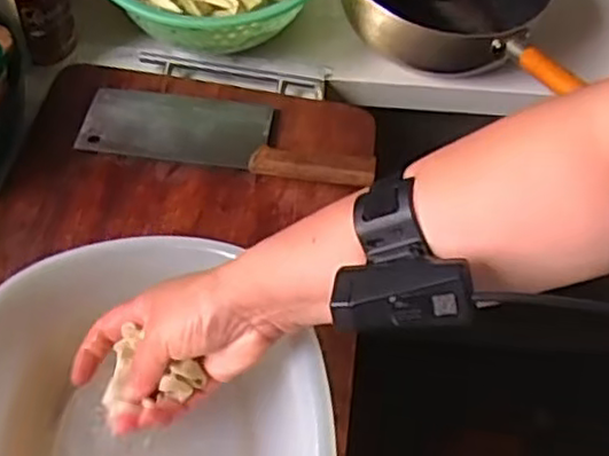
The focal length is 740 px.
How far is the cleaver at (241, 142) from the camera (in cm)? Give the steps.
Edge pixels: (85, 116), (372, 154)
Physical size ≈ 29.0 cm
Size in the image = √((372 − 85)² + (154 − 116)²) = 290 px
Depth = focal length × physical size ÷ size in the image = 740 × 29.0 ÷ 290 = 74.0 cm
